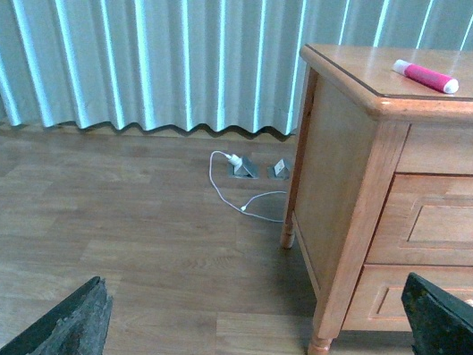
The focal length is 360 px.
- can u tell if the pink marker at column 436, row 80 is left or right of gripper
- I'm going with right.
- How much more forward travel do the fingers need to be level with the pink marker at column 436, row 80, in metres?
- About 0.369 m.
